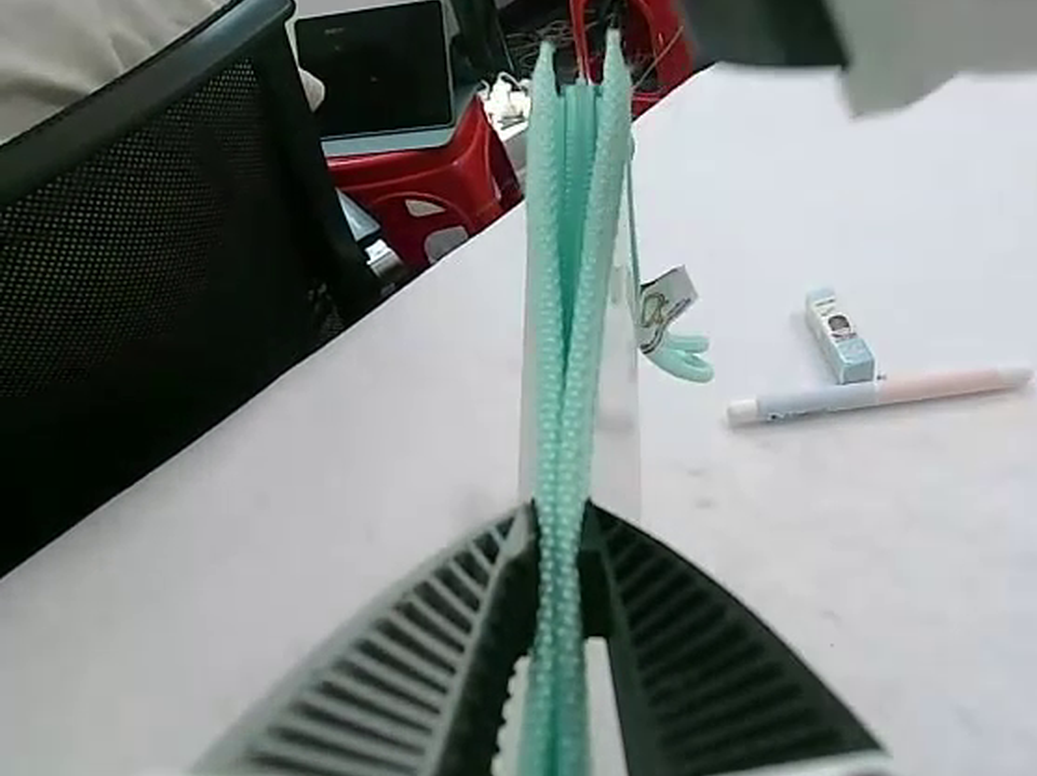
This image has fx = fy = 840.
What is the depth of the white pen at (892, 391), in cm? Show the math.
Real size: about 14.7 cm
Edges: (728, 414), (1032, 372)
Size in pixels = sqrt((1032 - 728)^2 + (414 - 372)^2) = 307 px
Distance from the camera = focal length * real size / size in pixels = 840 * 14.7 / 307 = 40.2 cm
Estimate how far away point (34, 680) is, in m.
0.41
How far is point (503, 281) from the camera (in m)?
0.55
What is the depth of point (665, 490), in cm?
40.5
